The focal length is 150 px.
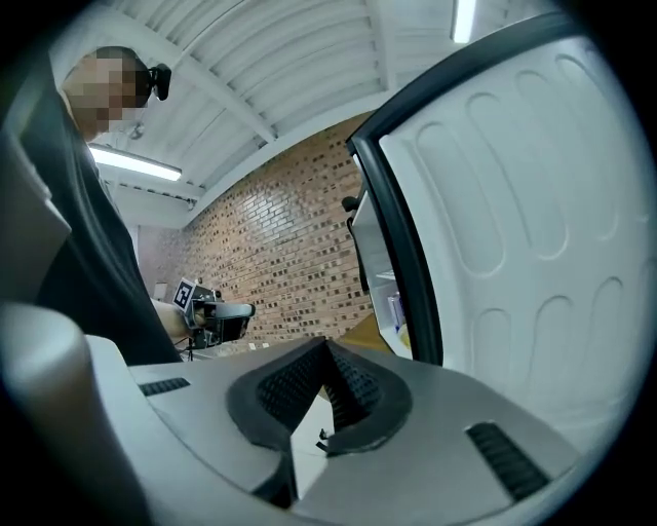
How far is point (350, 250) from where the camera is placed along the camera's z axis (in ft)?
4.279

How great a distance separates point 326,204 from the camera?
136.0cm

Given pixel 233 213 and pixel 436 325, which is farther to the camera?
pixel 233 213

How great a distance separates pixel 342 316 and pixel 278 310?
69.1 cm

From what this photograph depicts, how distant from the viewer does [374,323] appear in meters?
0.773

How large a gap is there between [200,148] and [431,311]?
2554 millimetres

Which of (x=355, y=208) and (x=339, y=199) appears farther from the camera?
(x=339, y=199)

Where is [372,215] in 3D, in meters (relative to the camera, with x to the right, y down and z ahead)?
(0.135, -0.137, 0.452)

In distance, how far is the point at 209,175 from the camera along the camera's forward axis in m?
1.858

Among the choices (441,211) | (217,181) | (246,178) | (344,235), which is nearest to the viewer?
(441,211)

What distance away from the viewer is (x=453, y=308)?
0.117 metres

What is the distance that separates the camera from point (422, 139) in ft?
0.365

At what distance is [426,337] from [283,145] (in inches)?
79.82

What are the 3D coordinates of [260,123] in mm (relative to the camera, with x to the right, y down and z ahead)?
(-746, -1506, 1299)

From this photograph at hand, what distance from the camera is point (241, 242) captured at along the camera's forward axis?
169.7 centimetres

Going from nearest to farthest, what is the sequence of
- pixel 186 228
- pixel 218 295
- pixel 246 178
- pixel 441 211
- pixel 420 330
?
pixel 441 211 → pixel 420 330 → pixel 218 295 → pixel 246 178 → pixel 186 228

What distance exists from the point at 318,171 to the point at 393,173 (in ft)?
4.805

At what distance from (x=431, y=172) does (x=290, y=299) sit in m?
1.553

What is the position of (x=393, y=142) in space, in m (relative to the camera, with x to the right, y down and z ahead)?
(0.068, -0.122, 0.130)

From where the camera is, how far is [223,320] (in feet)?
0.906

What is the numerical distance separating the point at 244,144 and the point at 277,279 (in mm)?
1801

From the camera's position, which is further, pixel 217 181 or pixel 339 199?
pixel 217 181

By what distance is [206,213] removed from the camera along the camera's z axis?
6.332ft
